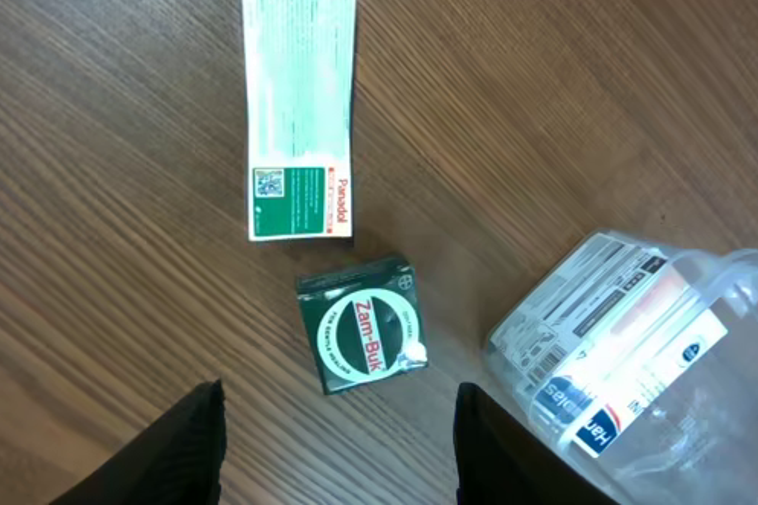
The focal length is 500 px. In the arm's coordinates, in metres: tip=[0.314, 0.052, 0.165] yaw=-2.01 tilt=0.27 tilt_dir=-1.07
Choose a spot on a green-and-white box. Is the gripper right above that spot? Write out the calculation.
Green-and-white box: at (299, 6)
Spot straight below the gripper: (291, 227)
Offset right in the image ~ 0.005 m
Offset up in the image ~ 0.101 m
Image right, in the arm's axes = (cos(yaw), sin(yaw)) = (cos(-2.01), sin(-2.01)) = (-0.425, -0.905)
Image up, in the arm's axes = (-sin(yaw), cos(yaw)) = (0.905, -0.425)
Move = offset right * image right + offset up * image up = 0.005 * (-0.425, -0.905) + 0.101 * (0.905, -0.425) = (0.089, -0.047) m
New position = tip + move = (0.314, 0.052) + (0.089, -0.047) = (0.403, 0.005) m
Length of the move = sqrt(0.089**2 + (-0.047)**2) = 0.101 m
Lined up (within 0.02 m)? 0.101 >= 0.02, so no
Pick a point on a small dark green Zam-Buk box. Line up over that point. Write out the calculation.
Small dark green Zam-Buk box: at (360, 312)
Spot straight below the gripper: (291, 227)
Offset right in the image ~ 0.035 m
Offset up in the image ~ -0.046 m
Image right, in the arm's axes = (cos(yaw), sin(yaw)) = (cos(-2.01), sin(-2.01)) = (-0.425, -0.905)
Image up, in the arm's axes = (-sin(yaw), cos(yaw)) = (0.905, -0.425)
Move = offset right * image right + offset up * image up = 0.035 * (-0.425, -0.905) + (-0.046) * (0.905, -0.425) = (-0.057, -0.012) m
New position = tip + move = (0.314, 0.052) + (-0.057, -0.012) = (0.257, 0.040) m
Length of the move = sqrt((-0.057)**2 + (-0.012)**2) = 0.058 m
Lined up before the move (within 0.02 m)? 0.058 >= 0.02, so no
